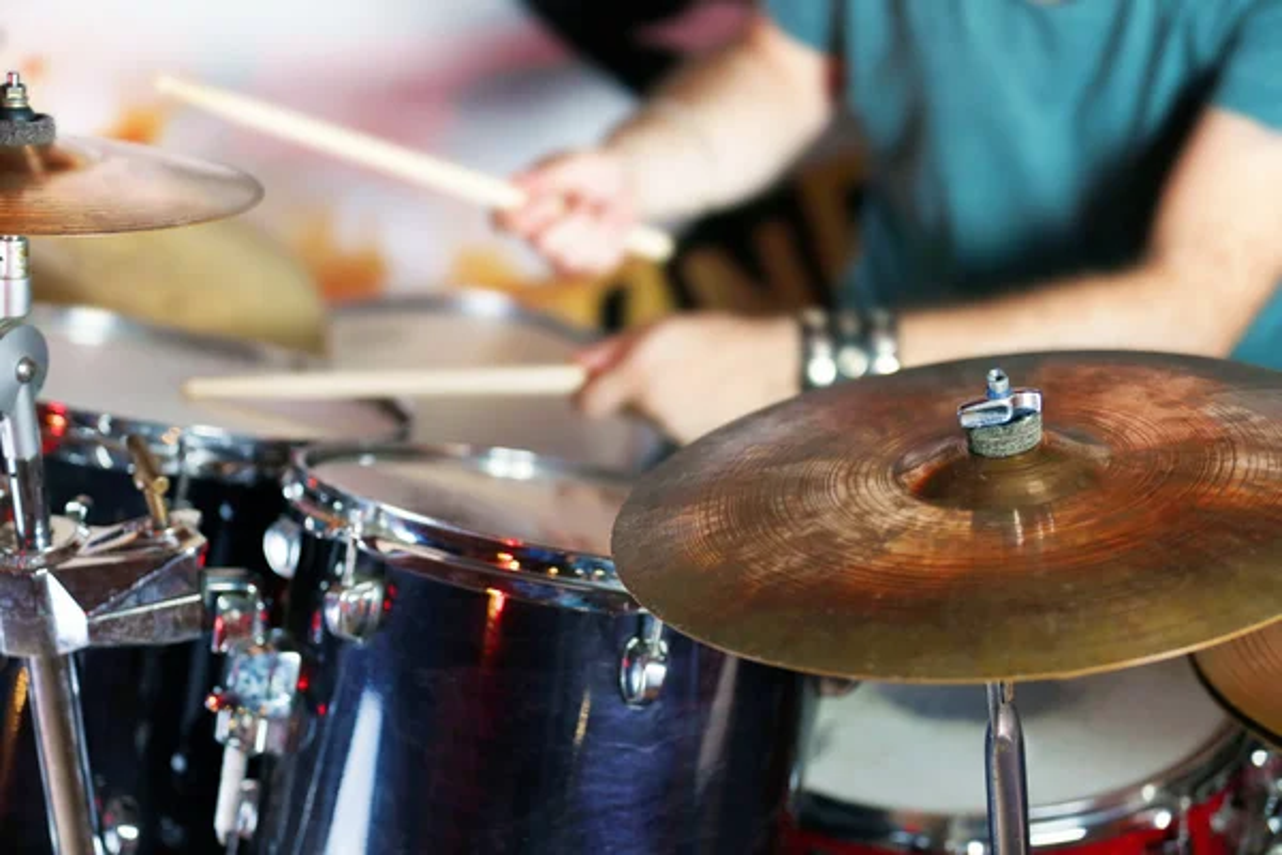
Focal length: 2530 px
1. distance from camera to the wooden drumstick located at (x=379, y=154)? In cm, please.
184.7 centimeters
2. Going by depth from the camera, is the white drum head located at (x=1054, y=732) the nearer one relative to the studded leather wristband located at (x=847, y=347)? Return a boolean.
true
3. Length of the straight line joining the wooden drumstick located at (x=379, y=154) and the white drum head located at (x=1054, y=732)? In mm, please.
653 millimeters
